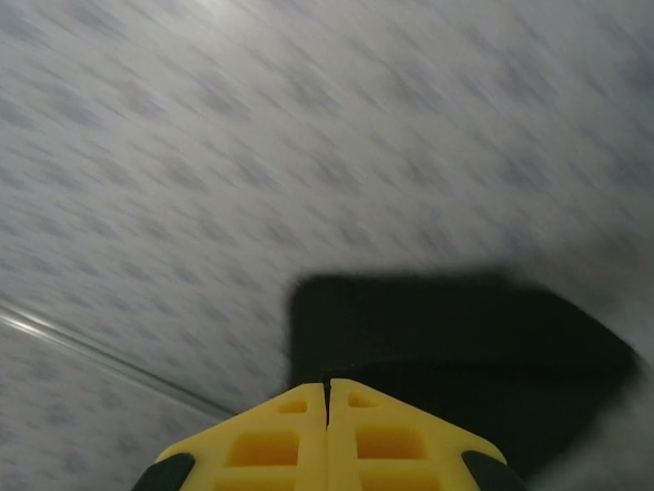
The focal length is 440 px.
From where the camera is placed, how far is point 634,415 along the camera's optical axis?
485mm

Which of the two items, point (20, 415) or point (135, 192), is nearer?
point (135, 192)

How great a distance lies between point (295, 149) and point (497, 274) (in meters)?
0.26

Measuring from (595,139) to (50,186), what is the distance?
0.60 metres

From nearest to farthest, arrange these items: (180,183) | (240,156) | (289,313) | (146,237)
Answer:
(240,156) → (180,183) → (146,237) → (289,313)

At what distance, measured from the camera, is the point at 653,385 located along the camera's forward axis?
1.588ft

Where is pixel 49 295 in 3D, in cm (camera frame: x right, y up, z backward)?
(-48.3, -8.7, -74.5)

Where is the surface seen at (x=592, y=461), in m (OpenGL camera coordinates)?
(0.303, -0.247, -0.498)

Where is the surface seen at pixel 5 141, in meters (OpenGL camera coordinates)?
(-0.381, 0.122, -0.502)

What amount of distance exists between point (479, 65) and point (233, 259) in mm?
372

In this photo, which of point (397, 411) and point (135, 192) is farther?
point (135, 192)

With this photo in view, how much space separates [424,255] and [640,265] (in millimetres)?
213

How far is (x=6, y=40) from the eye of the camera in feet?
1.33

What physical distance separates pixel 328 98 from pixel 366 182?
0.309 ft

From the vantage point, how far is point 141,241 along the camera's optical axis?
22.86 inches

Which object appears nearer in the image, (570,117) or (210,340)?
(570,117)

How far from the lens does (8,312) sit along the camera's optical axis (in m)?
0.80

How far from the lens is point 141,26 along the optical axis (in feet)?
1.21

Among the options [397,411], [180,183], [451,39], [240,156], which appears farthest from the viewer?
[180,183]

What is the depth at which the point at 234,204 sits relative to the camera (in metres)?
0.50

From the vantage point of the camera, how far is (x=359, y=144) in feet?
1.33

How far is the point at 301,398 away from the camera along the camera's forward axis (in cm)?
8.4

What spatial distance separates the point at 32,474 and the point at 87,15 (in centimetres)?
72.7
